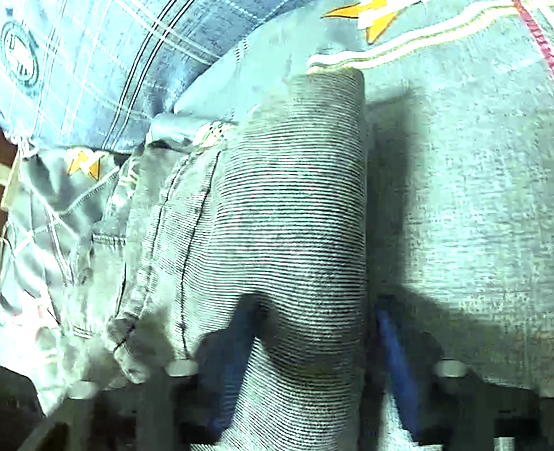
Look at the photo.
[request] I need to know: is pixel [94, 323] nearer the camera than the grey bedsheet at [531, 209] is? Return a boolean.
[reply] false
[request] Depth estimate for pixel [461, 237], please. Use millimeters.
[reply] about 106 mm
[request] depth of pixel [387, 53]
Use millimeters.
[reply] about 159 mm
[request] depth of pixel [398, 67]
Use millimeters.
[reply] about 149 mm
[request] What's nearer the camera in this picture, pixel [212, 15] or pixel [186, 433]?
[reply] pixel [186, 433]
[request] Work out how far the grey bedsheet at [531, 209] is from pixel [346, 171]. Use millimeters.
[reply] about 67 mm
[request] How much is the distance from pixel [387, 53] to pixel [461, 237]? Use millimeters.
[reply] about 109 mm
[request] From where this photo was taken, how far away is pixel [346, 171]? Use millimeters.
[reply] about 122 mm
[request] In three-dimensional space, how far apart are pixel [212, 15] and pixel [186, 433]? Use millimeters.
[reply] about 349 mm
